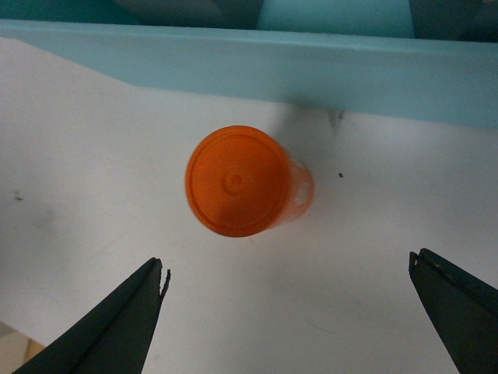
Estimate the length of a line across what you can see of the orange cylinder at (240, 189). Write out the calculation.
Physical size ≈ 4.6 cm
Edges: (209, 227), (279, 145)
Size in the image = √((279 - 209)² + (227 - 145)²) = 108 px
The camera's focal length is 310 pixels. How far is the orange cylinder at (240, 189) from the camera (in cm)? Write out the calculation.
Depth = focal length × physical size / size in the image = 310 × 4.6 / 108 = 13.2 cm
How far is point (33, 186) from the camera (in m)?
0.266
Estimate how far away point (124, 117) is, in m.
0.239
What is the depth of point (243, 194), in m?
0.130
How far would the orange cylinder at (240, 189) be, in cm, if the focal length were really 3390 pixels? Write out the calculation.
Depth = focal length × physical size / size in the image = 3390 × 4.6 / 108 = 144.4 cm
